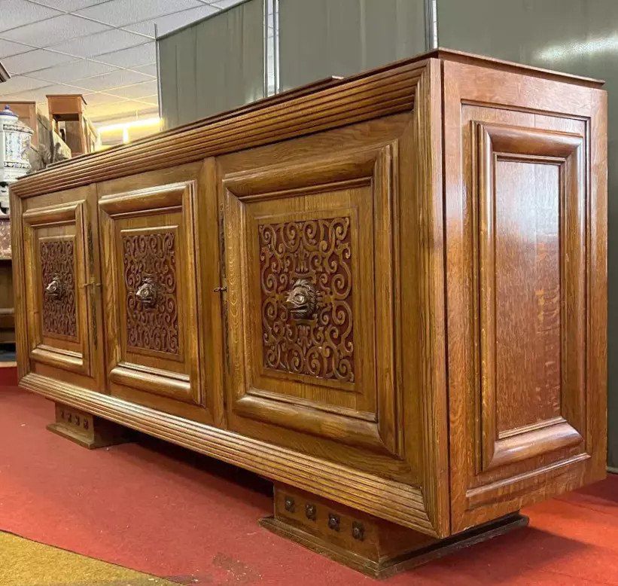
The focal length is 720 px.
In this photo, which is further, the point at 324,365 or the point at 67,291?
the point at 67,291

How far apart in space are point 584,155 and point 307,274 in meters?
0.59

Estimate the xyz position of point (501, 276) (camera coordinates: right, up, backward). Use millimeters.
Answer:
(346, 30, -1291)

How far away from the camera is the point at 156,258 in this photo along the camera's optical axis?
1.93 meters

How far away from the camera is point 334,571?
135 cm

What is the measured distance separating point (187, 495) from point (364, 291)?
861 mm

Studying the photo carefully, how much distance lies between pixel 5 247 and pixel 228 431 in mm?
2855

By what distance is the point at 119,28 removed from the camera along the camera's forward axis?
629 cm

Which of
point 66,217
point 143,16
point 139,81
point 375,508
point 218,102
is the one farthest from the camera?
point 139,81

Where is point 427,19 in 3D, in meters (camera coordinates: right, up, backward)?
(0.40, 0.93, -2.45)

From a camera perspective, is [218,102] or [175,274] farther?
[218,102]

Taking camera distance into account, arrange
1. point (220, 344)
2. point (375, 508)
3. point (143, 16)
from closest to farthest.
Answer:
1. point (375, 508)
2. point (220, 344)
3. point (143, 16)

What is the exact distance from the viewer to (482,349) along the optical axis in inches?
48.9

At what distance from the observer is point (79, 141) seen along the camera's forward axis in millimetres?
6102

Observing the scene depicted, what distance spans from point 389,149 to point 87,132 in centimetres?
600

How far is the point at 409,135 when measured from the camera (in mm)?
1205

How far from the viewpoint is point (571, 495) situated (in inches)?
68.6

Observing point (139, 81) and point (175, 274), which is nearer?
point (175, 274)

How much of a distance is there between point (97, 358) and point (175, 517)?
706mm

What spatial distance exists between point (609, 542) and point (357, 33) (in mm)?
2028

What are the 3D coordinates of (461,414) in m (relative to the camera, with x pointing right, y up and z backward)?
(0.26, -0.20, -1.21)

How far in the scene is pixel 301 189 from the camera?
1435 millimetres

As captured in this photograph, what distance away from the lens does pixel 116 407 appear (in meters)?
2.13
